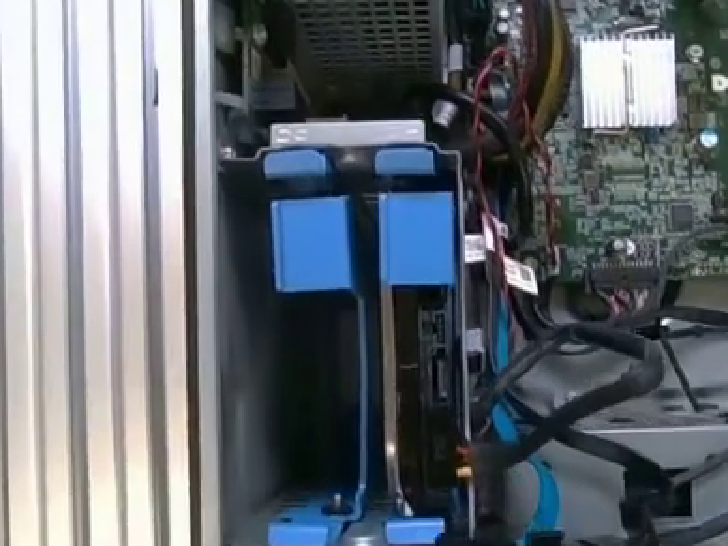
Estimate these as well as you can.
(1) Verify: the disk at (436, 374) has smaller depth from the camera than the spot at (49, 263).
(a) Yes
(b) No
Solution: a
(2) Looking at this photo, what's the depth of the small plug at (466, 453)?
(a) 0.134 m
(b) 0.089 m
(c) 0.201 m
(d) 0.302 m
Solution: c
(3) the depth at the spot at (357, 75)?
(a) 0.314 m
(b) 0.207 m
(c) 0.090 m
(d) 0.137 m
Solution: a
